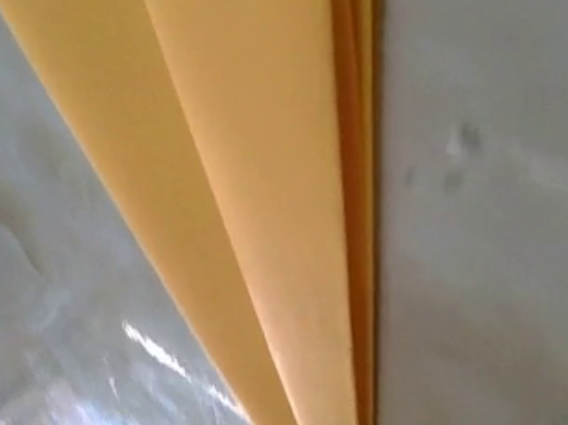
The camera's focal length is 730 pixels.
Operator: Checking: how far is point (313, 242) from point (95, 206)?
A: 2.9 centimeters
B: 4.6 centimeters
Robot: B
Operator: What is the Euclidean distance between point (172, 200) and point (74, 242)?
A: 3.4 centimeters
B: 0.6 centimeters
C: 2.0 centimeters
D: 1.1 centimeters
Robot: A
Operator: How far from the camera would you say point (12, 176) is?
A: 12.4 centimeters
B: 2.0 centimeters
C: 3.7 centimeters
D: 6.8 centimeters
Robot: A
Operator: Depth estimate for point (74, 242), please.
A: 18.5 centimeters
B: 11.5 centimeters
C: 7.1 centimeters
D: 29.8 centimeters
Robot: B
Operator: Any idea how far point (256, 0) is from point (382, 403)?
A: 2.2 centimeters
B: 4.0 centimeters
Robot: B
